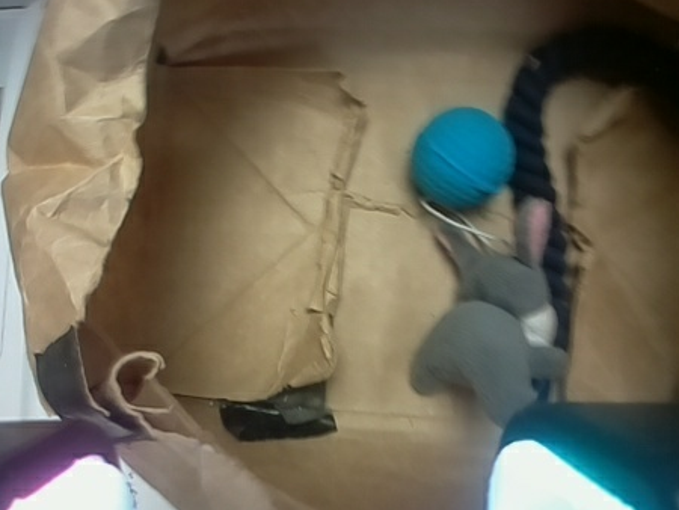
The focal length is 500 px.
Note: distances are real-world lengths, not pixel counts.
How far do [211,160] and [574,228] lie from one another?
0.532 ft

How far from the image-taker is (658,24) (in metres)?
0.21

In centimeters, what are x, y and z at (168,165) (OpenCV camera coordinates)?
(-7.9, -4.2, 22.8)

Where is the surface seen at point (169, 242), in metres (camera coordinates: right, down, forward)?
(-0.077, -0.006, 0.223)

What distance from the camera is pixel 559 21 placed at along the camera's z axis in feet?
0.73

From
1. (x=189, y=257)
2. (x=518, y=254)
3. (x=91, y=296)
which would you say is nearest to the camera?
(x=91, y=296)

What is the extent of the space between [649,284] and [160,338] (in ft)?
0.71

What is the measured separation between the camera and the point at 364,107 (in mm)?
220

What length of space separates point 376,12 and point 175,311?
160mm

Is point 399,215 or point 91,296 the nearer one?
point 91,296

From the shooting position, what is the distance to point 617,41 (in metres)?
0.22

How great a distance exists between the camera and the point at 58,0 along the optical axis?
0.12 m

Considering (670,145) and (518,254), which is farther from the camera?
(670,145)

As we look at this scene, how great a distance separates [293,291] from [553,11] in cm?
16.4

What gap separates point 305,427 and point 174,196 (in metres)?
0.12

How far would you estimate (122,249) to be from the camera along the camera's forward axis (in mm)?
214

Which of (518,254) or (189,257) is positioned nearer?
(518,254)

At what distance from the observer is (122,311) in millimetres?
212

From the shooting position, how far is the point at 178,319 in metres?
0.22

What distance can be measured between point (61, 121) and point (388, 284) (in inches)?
5.72

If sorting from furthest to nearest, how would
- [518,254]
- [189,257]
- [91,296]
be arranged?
[189,257] > [518,254] > [91,296]

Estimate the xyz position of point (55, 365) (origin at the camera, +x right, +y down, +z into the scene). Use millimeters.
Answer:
(-61, 24, 100)

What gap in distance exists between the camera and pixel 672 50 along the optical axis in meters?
0.22
